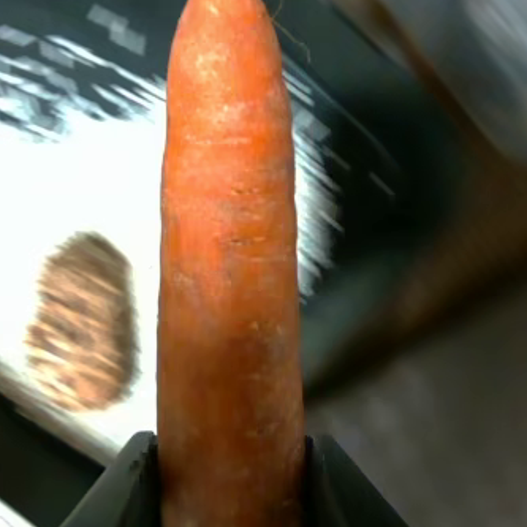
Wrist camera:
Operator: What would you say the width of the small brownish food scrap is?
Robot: 4.1 cm
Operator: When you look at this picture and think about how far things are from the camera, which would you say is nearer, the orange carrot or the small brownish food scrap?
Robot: the orange carrot
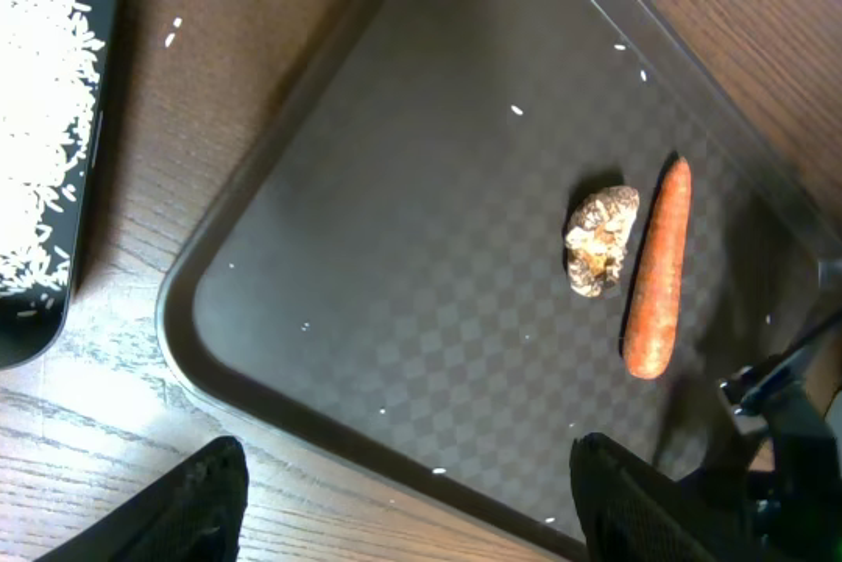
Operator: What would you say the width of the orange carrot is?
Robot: 2.7 cm
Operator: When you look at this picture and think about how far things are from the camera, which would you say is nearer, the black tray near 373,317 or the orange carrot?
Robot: the black tray
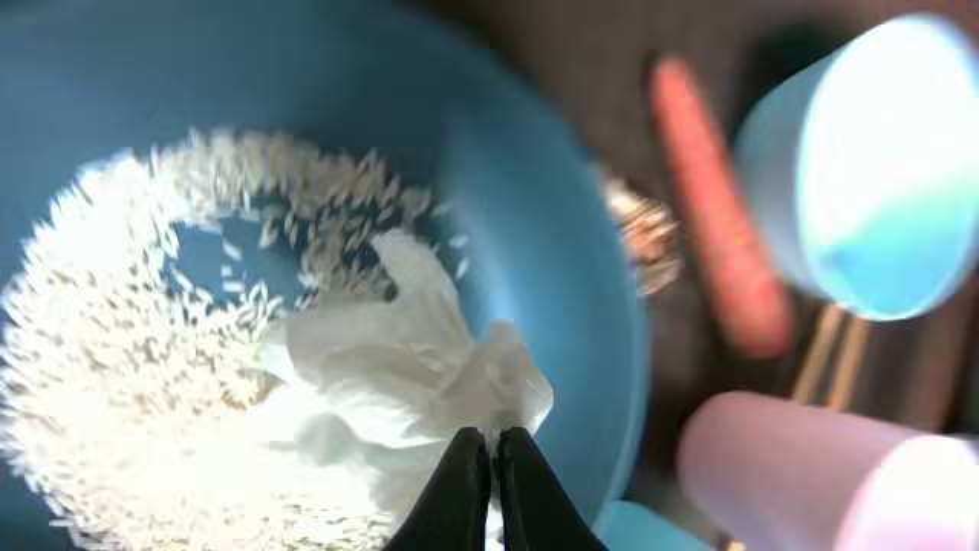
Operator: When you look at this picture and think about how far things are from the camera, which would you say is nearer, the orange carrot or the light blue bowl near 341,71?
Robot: the light blue bowl
